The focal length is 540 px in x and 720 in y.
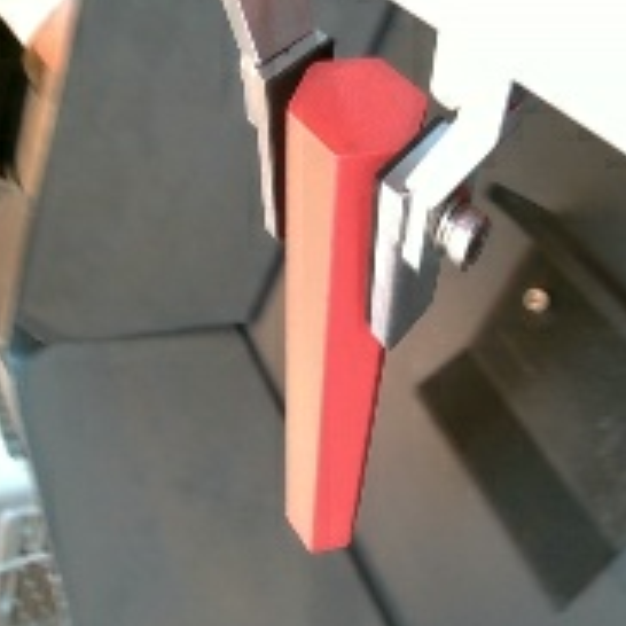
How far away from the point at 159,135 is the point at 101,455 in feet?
0.691

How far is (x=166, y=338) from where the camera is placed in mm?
509

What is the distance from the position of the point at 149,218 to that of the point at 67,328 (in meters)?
0.134

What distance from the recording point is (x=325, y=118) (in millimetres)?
120

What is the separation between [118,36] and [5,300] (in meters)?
1.702

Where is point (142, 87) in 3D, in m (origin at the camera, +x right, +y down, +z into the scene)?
(-0.135, -0.134, 0.436)

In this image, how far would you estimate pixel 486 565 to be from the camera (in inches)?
12.69

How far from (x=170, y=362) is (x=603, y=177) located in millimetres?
366

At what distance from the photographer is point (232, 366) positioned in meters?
0.482

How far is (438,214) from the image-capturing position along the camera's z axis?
10.7 cm

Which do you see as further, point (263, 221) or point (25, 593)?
point (25, 593)

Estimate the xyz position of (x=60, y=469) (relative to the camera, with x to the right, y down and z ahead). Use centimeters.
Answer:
(-22.2, 10.3, 46.5)

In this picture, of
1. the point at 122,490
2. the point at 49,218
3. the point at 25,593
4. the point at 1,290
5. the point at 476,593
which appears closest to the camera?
the point at 476,593

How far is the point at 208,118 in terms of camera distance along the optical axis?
1.428ft

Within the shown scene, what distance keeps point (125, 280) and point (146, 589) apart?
20.9cm

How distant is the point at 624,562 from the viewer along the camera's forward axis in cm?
26.9

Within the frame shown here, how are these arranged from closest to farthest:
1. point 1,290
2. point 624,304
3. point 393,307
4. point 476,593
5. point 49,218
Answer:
point 393,307 → point 624,304 → point 476,593 → point 49,218 → point 1,290

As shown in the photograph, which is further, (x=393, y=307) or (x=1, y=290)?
(x=1, y=290)

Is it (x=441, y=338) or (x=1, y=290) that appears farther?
(x=1, y=290)

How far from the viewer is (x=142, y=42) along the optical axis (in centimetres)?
42.5

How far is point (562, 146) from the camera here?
303 millimetres

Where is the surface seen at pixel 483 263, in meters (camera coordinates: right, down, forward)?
(0.106, -0.023, 0.334)

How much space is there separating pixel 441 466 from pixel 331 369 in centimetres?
22.0
